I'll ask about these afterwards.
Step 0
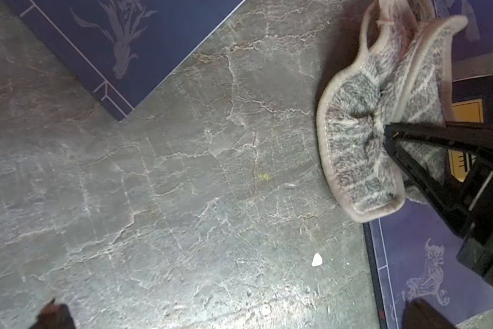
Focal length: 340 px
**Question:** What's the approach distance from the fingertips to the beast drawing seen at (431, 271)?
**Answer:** approximately 13.1 cm

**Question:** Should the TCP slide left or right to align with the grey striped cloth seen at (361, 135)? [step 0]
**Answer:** right

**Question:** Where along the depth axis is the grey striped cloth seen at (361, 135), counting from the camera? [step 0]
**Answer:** approximately 24.1 cm

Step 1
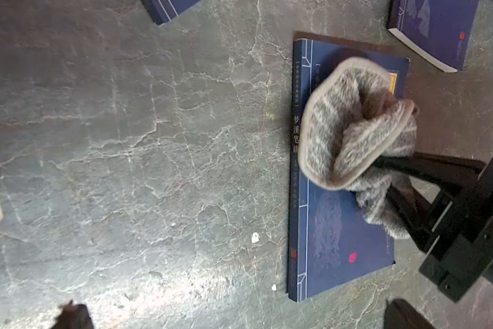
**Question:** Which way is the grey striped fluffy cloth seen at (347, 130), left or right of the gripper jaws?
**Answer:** right

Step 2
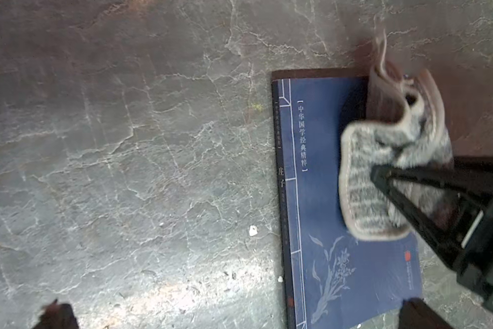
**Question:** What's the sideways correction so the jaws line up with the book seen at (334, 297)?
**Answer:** right: 7.4 cm

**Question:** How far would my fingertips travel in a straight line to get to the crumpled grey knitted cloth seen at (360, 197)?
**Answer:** approximately 19.2 cm

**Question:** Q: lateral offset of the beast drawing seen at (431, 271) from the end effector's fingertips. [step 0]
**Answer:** right: 15.5 cm

